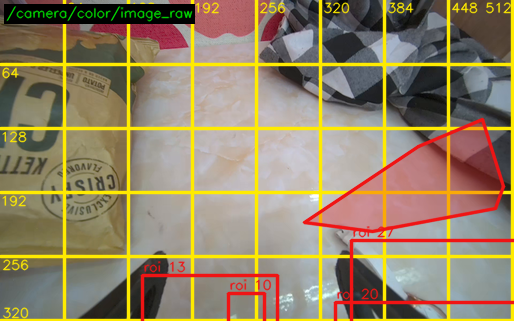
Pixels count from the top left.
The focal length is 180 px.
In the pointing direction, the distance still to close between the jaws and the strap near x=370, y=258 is 0.031 m.
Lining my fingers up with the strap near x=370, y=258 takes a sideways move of 0.091 m right.
